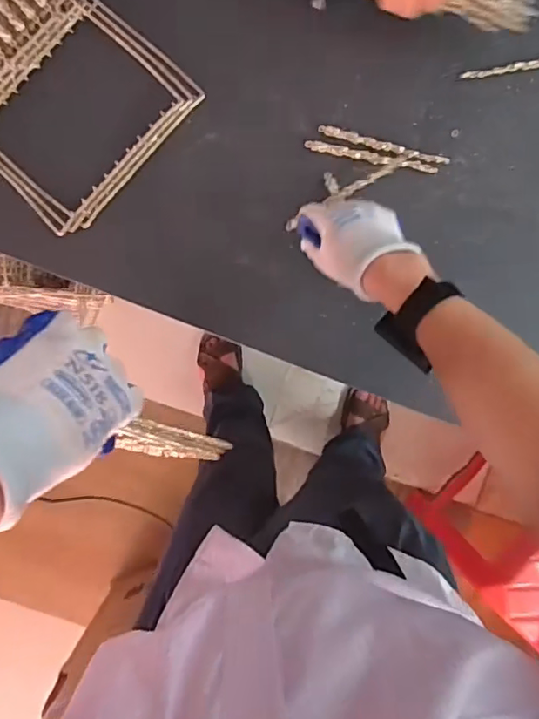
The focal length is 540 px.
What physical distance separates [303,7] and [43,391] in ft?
1.791

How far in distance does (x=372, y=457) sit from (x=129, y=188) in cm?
88.0

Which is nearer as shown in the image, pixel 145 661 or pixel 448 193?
pixel 145 661

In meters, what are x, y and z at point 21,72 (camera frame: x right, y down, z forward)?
(-0.294, -0.341, 0.599)

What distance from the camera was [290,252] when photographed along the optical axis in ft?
2.108

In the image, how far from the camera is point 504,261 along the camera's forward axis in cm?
64.4

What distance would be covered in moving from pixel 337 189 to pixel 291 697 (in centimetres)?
49.9

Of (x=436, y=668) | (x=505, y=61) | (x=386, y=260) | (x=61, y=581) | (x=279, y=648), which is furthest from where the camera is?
(x=61, y=581)

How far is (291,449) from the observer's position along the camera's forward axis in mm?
1425

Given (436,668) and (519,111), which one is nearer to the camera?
(436,668)

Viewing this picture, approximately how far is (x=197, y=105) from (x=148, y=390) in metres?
0.841

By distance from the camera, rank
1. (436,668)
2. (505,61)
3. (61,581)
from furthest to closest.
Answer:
(61,581) → (505,61) → (436,668)

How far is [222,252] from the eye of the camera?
2.100ft

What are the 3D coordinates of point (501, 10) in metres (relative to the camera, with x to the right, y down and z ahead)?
(0.241, -0.363, 0.512)

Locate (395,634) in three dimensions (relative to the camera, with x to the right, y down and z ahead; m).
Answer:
(0.070, 0.149, 0.324)

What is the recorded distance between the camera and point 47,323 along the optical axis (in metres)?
0.334

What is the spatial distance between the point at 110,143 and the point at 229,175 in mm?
148

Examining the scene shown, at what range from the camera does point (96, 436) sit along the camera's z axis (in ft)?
1.043

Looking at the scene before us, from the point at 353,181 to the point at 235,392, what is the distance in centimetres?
71.5

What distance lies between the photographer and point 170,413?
3.925ft

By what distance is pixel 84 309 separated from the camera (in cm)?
122.9

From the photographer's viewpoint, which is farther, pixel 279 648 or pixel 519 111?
pixel 519 111

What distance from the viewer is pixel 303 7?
587 mm
